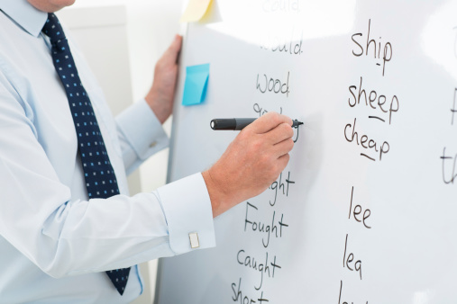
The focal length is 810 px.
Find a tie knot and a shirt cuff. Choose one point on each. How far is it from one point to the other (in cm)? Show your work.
Tie knot: pixel (53, 29), depth ≈ 135.7 cm
Shirt cuff: pixel (187, 214), depth ≈ 116.0 cm
Difference across the image ≈ 37.9 cm
Depth difference = 135.7 - 116.0 = 19.7 cm
Distance = sqrt(difference across the image^2 + depth difference^2) = sqrt(37.9^2 + 19.7^2) = 42.7 cm
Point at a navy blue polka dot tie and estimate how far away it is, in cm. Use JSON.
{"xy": [86, 131], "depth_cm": 130.3}
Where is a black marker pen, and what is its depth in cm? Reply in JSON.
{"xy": [239, 123], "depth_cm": 117.6}
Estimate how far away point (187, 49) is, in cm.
146.7
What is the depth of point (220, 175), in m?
1.158
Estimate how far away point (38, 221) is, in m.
1.115
